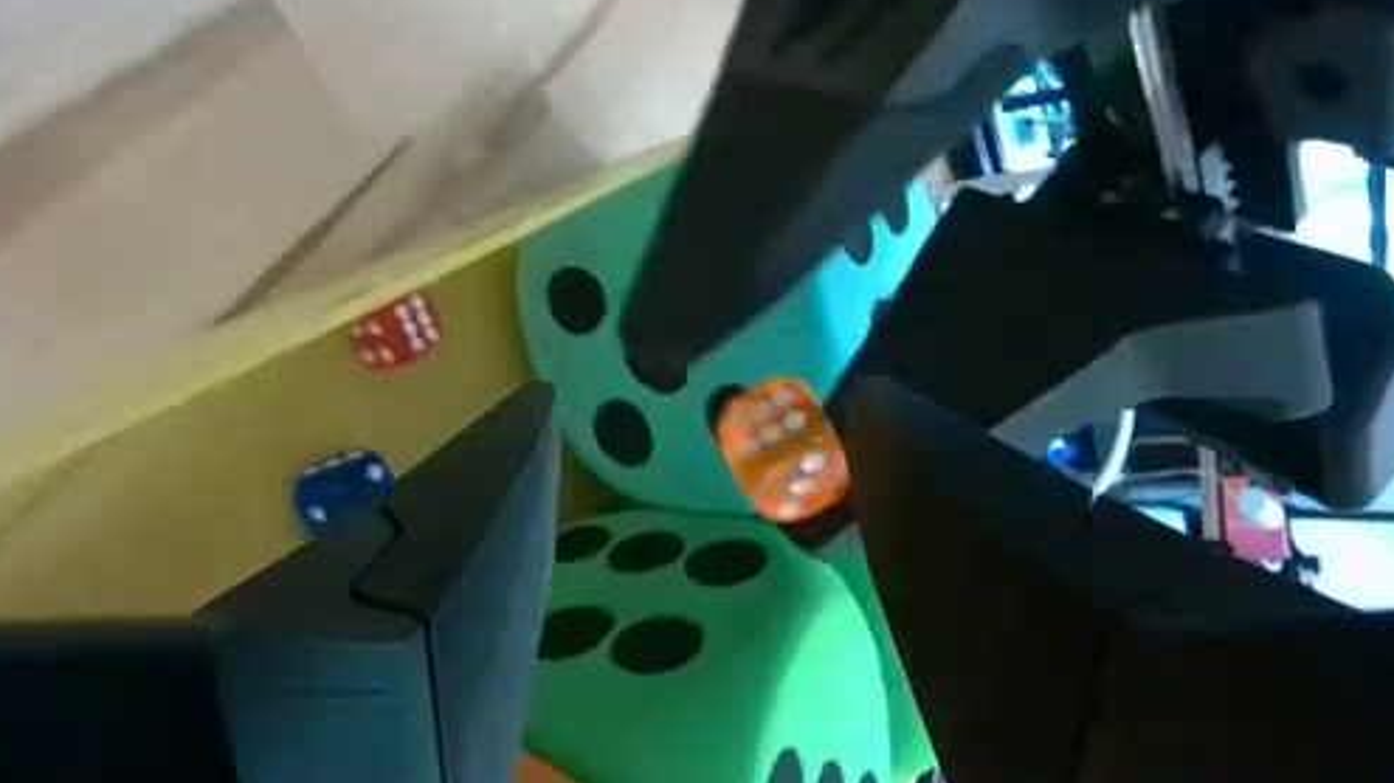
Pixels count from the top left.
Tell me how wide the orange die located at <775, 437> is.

15 millimetres.

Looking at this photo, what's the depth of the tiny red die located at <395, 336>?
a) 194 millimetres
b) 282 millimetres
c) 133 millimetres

a)

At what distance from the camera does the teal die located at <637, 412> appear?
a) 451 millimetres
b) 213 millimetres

b)

